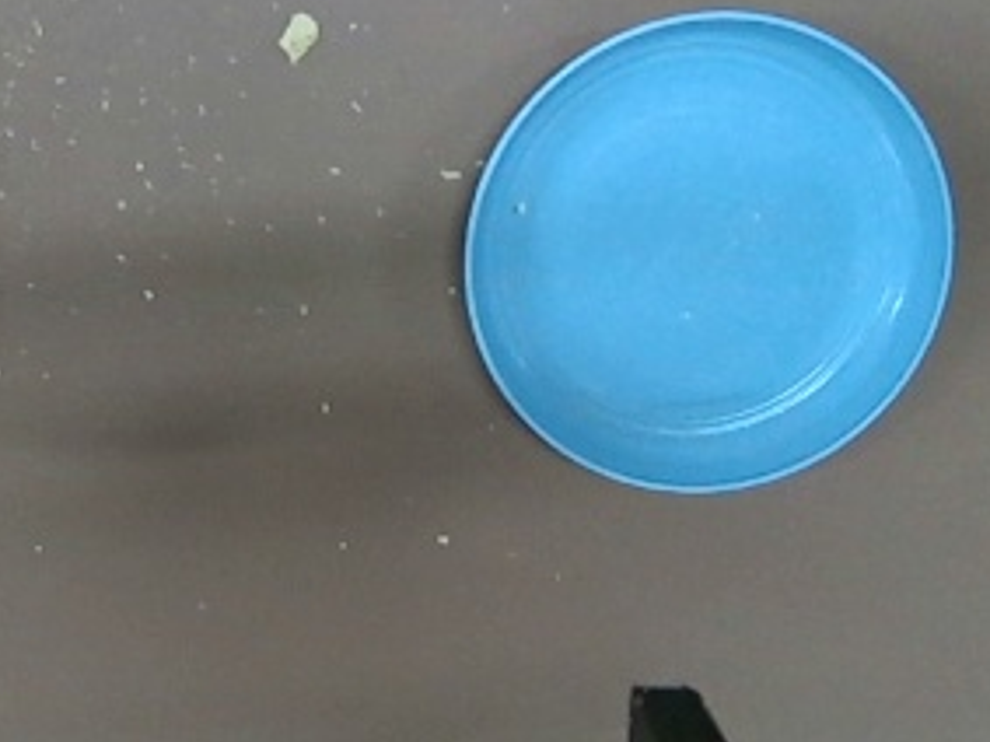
1. Check this for me: is the blue plate located at column 708, row 243 wider than 40 centimetres? (Y/N)
N
2. In this wrist photo, which way must the blue plate located at column 708, row 243 be shifted sideways to sit at the horizontal centre?
left
